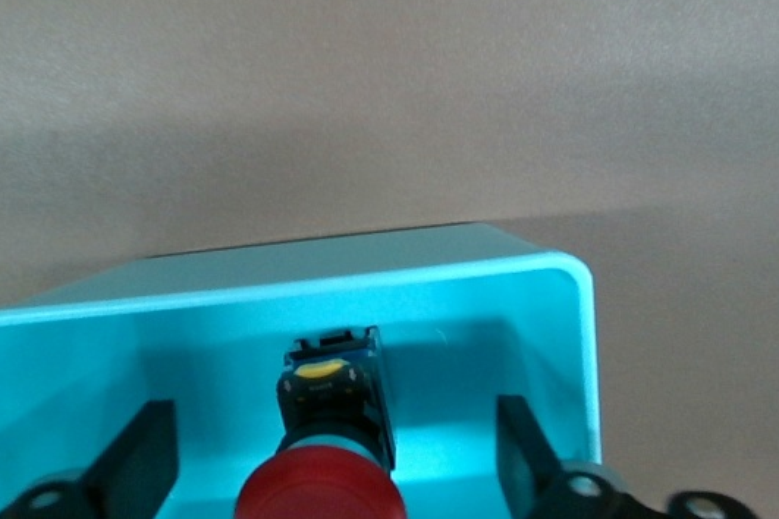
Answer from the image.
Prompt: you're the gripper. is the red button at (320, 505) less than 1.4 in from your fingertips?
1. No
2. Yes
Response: 1.

